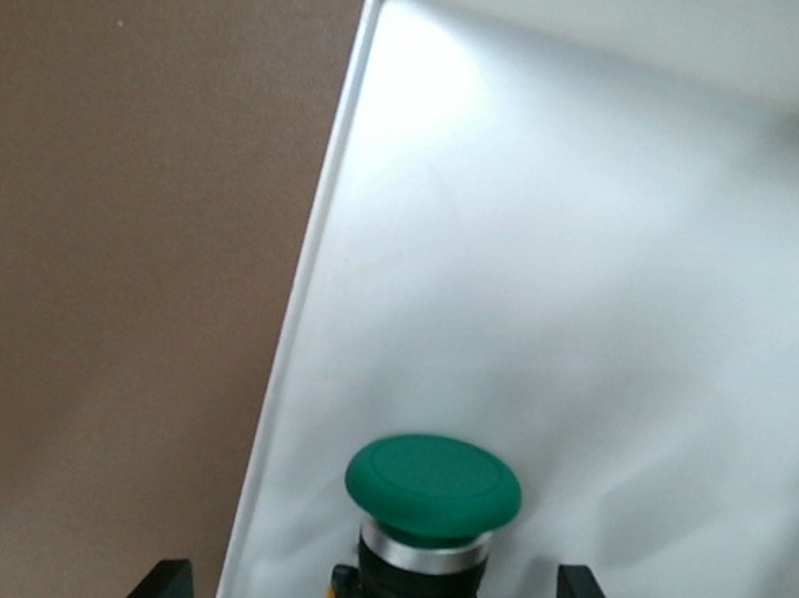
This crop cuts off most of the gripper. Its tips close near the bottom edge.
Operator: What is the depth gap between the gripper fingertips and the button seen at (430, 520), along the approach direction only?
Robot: 2.6 cm more.
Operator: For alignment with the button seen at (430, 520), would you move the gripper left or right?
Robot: Right, as far as I can tell.
